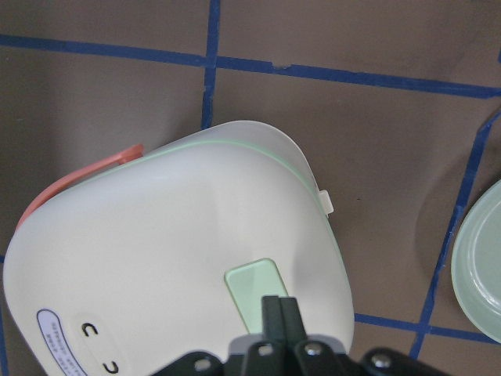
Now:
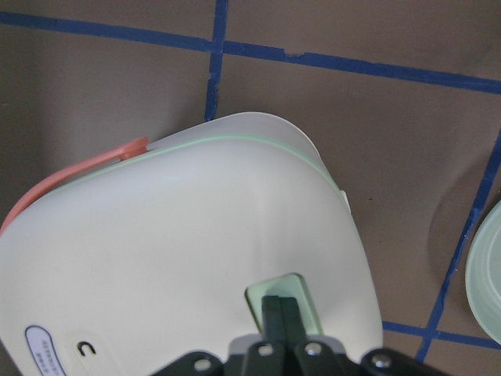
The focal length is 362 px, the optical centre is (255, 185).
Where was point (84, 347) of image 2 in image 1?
[87, 328]
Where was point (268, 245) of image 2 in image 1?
[247, 234]
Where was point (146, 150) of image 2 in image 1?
[142, 155]
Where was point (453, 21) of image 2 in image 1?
[427, 31]
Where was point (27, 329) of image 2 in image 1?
[38, 312]
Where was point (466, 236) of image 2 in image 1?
[451, 232]
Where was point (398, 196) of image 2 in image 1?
[384, 195]
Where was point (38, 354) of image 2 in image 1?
[48, 335]
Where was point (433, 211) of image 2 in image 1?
[418, 210]
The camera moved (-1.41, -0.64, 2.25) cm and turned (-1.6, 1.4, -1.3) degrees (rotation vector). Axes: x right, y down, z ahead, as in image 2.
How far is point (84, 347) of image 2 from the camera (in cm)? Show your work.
Match in image 1: (87, 328)
Lens distortion: small
Corrected for the turn = (87, 328) rotated by (1.6, -1.4, 1.3) degrees = (75, 314)
Disparity in y = 314 - 347 = -33 px
Pixels from centre = 314 - 185 = 129 px
Depth = (focal length * move down - pixels from centre * move ahead) / disparity = (362 * (-0.64) - 129 * 2.25) / (-33) = (-231.68 - 290.25) / (-33) = -521.93 / (-33) = 15.8 cm
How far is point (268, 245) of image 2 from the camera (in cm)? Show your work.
Match in image 1: (247, 234)
Lens distortion: small
Corrected for the turn = (247, 234) rotated by (1.6, -1.4, 1.3) degrees = (237, 223)
Disparity in x = 237 - 268 = -31 px
Pixels from centre = 237 - 255 = -18 px
Depth = (focal length * move right - pixels from centre * move ahead) / disparity = (362 * (-1.41) - (-18) * 2.25) / (-31) = (-510.42 - (-40.5)) / (-31) = -469.92 / (-31) = 15.2 cm
